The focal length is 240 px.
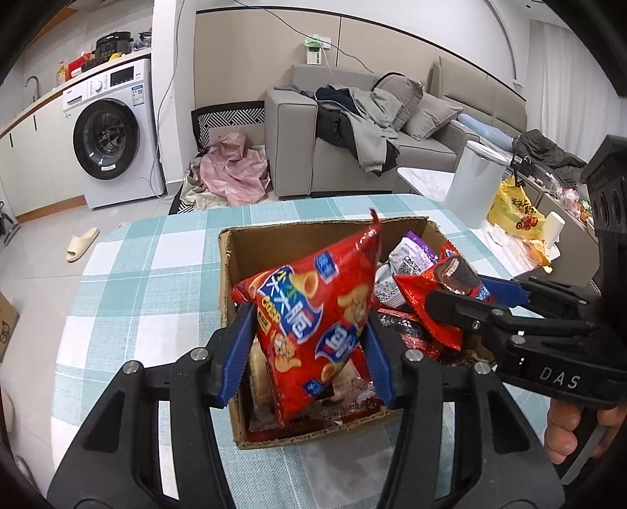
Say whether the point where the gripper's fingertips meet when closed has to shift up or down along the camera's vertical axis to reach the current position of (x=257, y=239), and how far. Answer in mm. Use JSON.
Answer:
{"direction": "up", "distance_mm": 40}

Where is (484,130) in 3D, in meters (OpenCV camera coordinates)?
(1.699, -1.106, 1.650)

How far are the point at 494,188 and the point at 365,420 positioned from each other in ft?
2.578

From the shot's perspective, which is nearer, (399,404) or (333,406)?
(399,404)

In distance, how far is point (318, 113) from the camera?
1.209 metres

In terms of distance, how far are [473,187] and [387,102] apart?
1.179 m

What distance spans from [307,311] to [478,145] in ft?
2.636

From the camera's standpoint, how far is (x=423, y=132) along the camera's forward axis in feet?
5.203

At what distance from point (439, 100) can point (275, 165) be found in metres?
1.462

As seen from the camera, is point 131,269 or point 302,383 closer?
point 302,383

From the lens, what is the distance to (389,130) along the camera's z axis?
147.1cm

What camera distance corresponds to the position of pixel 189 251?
1.171 feet

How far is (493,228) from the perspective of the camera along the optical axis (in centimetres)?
64.5

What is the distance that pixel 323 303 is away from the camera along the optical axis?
9.0 centimetres

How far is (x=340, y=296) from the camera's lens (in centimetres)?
9.0

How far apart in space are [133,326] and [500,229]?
974mm

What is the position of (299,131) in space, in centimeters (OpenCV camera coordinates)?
(-4.1, -62.3, 121.7)

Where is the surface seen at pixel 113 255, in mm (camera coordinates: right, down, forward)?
(-348, 18, 331)

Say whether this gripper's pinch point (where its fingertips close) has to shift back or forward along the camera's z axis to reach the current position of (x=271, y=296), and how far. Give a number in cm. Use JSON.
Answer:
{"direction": "back", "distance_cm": 2.7}

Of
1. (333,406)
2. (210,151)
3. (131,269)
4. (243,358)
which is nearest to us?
(243,358)

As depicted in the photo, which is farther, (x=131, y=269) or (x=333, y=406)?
(x=131, y=269)

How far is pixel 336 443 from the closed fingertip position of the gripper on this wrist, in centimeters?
15.2

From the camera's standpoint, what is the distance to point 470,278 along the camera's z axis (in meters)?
0.147

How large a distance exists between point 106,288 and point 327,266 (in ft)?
1.233

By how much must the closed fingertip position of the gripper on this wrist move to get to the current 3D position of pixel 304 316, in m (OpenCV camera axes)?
(-0.001, -0.007, -0.039)

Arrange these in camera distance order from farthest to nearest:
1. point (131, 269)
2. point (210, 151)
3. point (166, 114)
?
1. point (210, 151)
2. point (166, 114)
3. point (131, 269)

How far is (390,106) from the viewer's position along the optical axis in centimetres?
143.8
